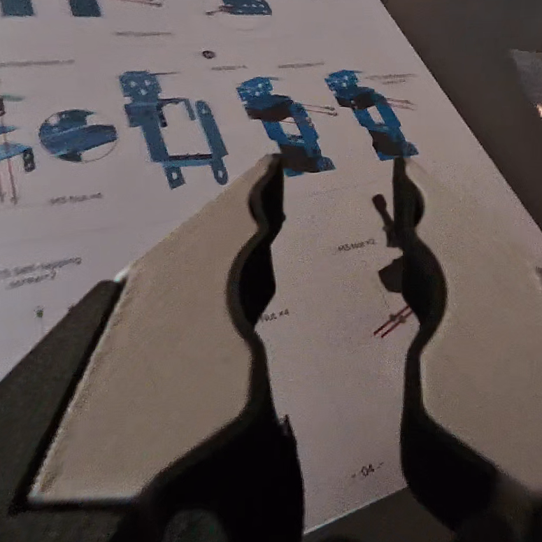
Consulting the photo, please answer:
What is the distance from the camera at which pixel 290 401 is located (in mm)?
165

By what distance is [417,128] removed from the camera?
23.1cm

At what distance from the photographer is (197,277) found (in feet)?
0.317

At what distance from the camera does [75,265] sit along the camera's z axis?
0.576 feet

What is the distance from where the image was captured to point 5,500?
69 millimetres

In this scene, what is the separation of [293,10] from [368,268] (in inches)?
5.66

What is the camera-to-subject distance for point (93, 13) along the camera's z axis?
233 millimetres

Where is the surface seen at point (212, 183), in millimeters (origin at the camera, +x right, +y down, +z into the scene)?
(-19, -31, 199)

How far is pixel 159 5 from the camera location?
0.244 m

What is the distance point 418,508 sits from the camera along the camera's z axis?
15.5cm

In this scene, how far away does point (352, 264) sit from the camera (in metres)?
0.191

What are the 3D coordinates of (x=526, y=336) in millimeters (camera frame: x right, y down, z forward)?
(38, 10, 80)

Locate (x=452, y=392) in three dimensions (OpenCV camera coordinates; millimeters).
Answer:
(24, 16, 74)
